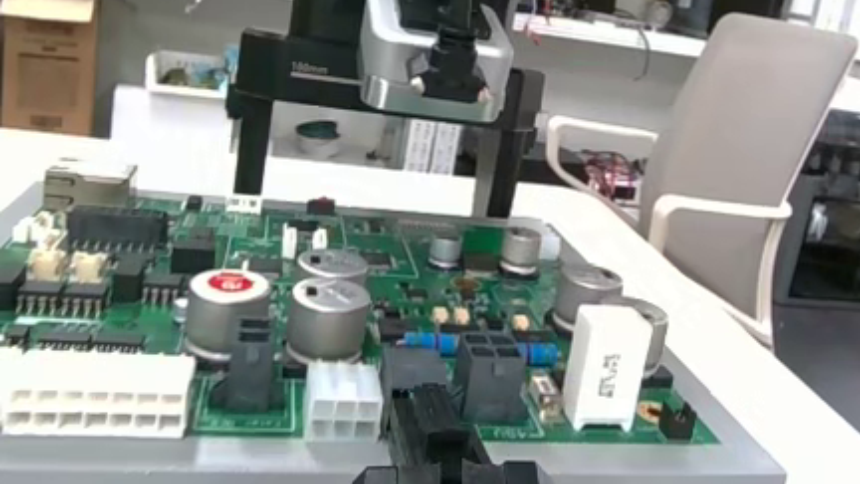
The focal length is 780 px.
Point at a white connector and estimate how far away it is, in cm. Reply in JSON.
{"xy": [333, 401], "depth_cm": 16.0}
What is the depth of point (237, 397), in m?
0.166
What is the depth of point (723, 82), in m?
1.538
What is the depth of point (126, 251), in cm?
22.9
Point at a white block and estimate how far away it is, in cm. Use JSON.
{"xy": [608, 357], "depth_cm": 18.0}
